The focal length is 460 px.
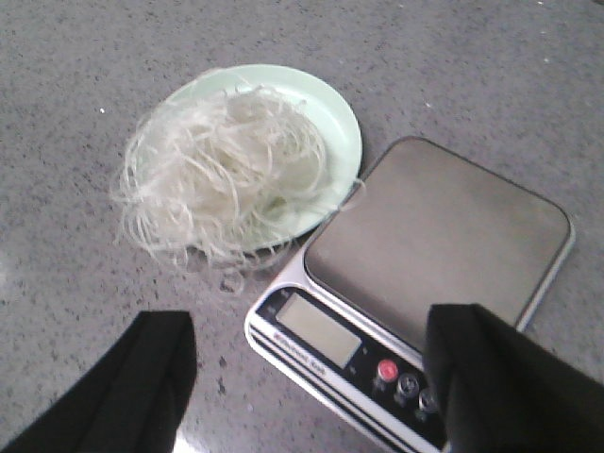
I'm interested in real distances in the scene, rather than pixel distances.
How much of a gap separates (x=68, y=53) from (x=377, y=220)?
0.370 m

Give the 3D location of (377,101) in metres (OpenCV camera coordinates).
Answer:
(0.073, -0.105, 0.428)

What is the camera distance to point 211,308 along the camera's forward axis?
13.51 inches

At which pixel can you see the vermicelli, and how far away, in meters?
[226, 174], 0.322 meters

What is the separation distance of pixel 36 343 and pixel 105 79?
25.7 centimetres

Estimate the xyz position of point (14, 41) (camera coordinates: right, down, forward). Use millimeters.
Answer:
(-300, -183, 493)

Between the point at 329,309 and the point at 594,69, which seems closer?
the point at 329,309

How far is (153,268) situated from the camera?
0.361 metres

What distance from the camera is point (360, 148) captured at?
37.8cm

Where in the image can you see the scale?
(433, 246)

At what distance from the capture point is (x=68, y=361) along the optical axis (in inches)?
12.99

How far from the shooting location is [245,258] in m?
0.359

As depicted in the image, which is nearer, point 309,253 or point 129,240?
point 309,253

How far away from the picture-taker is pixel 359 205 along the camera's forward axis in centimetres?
33.6

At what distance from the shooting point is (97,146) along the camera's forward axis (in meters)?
0.421

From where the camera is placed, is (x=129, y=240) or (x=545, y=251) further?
(x=129, y=240)

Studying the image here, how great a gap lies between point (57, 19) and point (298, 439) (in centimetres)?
48.7

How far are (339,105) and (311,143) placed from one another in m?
0.065

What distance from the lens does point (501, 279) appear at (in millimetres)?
306
